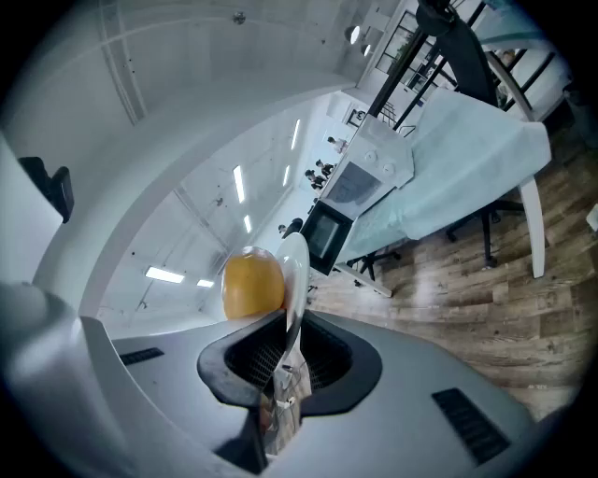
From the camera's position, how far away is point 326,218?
29.02 inches

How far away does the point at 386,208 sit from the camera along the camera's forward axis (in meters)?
0.488

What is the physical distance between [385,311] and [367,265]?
534 mm

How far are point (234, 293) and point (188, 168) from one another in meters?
1.471

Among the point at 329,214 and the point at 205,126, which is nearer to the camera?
the point at 329,214

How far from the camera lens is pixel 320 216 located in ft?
2.416

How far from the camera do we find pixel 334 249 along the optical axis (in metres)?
0.703

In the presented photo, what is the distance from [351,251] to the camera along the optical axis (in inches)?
27.66

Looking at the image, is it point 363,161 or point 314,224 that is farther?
point 314,224

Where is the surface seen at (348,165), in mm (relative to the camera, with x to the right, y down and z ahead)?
(201, -288, 487)

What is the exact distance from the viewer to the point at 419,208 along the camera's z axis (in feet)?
1.053

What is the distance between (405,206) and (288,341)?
488mm

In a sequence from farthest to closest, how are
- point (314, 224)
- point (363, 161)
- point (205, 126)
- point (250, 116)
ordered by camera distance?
point (250, 116), point (205, 126), point (314, 224), point (363, 161)

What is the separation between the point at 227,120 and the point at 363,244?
1.666m

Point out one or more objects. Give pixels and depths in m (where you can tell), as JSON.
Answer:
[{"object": "plate", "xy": [293, 271]}, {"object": "food", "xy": [252, 286], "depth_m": 0.107}, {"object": "dark-fronted microwave", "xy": [326, 234], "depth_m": 0.719}, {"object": "cloth-covered table", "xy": [468, 177]}]

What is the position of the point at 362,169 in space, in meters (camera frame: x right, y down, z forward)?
(0.245, -0.266, 0.468)

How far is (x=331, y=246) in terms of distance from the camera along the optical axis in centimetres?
70.8

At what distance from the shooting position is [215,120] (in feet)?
3.369
